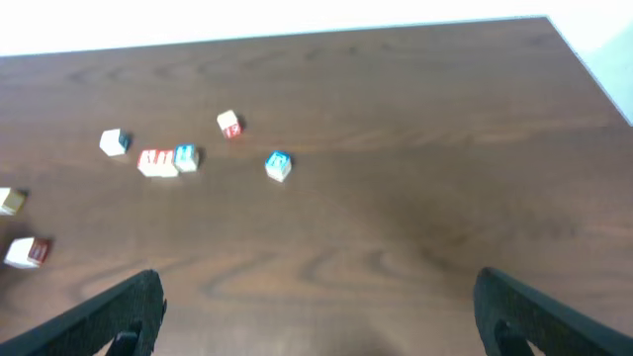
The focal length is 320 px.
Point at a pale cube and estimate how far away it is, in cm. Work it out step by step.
Pixel: (185, 156)
Edge pixels: (186, 144), (186, 171)
Apparent span = 171 − 144 = 27 px
Real span ≈ 4.5 cm
Distance from the camera = focal length × real span ÷ apparent span = 320 × 4.5 ÷ 27 = 53.3 cm
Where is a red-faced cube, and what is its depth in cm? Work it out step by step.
Pixel: (227, 118)
Edge pixels: (224, 112), (235, 134)
Apparent span = √((235 − 224)² + (134 − 112)²) = 25 px
Real span ≈ 4.4 cm
Distance from the camera = focal length × real span ÷ apparent span = 320 × 4.4 ÷ 25 = 56.3 cm
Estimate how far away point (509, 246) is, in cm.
44.7
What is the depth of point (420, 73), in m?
0.641
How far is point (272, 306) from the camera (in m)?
0.425
